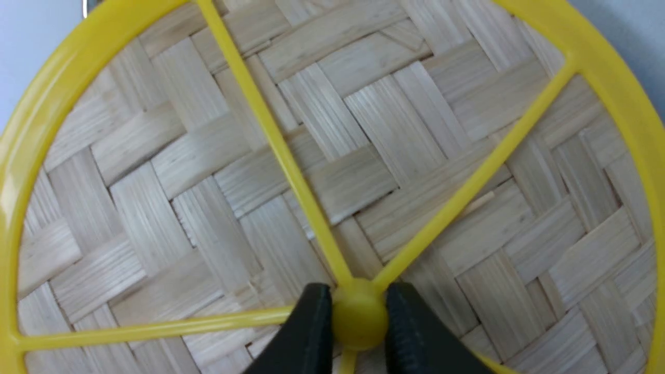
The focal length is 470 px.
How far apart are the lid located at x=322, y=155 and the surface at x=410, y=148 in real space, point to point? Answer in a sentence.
As the crow flies, the lid located at x=322, y=155 to the surface at x=410, y=148 is 2.4 centimetres.
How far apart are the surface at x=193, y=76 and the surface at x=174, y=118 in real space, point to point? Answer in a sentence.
As the crow flies, the surface at x=193, y=76 to the surface at x=174, y=118 is 1.2 centimetres.
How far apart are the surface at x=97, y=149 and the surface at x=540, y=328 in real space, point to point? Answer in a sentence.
As the crow flies, the surface at x=97, y=149 to the surface at x=540, y=328 is 12.4 centimetres.
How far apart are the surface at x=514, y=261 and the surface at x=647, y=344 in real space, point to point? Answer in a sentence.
As the crow flies, the surface at x=514, y=261 to the surface at x=647, y=344 is 4.2 centimetres.
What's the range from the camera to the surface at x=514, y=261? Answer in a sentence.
Relative to the camera, the surface at x=514, y=261 sits at a depth of 12.3 centimetres.
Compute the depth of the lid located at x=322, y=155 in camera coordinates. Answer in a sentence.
The distance between the lens and the lid located at x=322, y=155 is 12.4 centimetres.
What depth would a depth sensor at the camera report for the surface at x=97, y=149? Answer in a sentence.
Relative to the camera, the surface at x=97, y=149 sits at a depth of 12.5 centimetres.
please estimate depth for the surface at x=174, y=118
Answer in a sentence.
The estimated depth of the surface at x=174, y=118 from the camera is 12.6 centimetres.
